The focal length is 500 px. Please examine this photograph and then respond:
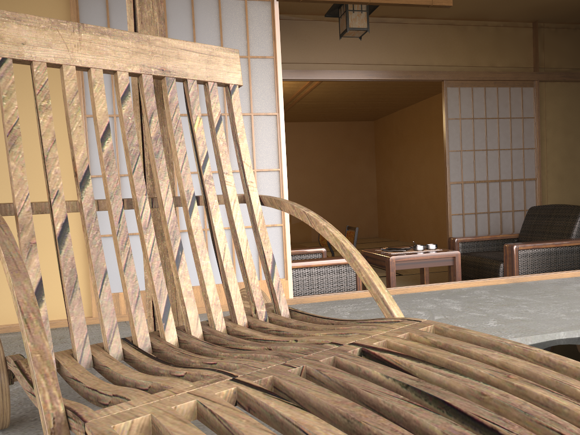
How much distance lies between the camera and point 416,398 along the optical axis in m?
0.64

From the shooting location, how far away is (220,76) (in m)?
1.30

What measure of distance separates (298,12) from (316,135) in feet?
20.4

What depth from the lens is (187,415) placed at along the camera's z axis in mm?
607

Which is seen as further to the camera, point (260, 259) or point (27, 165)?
point (27, 165)

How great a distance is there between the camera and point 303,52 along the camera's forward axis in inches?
171

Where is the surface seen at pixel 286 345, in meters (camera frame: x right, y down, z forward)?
(-0.01, 0.20, 0.86)

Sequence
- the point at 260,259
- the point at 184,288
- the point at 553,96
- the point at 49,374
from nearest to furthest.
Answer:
the point at 49,374
the point at 184,288
the point at 260,259
the point at 553,96

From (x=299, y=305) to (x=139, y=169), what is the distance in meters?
1.62

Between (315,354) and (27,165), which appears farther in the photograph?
(27,165)

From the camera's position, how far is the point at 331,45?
4.39 m

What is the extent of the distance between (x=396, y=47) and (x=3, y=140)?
3407 mm

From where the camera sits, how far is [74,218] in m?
2.40

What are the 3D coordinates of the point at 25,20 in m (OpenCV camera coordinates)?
(-0.54, -0.42, 1.03)

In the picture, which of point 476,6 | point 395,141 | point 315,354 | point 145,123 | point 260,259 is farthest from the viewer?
point 395,141

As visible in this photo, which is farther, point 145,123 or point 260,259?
point 260,259

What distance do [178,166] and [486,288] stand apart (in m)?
2.16

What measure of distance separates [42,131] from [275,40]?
176 centimetres

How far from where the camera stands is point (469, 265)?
3985 millimetres

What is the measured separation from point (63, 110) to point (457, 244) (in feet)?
10.4

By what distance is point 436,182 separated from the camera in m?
8.35

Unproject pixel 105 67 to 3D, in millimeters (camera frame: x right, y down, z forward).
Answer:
(-412, -357, 1118)

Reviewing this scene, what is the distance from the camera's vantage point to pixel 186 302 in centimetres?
109
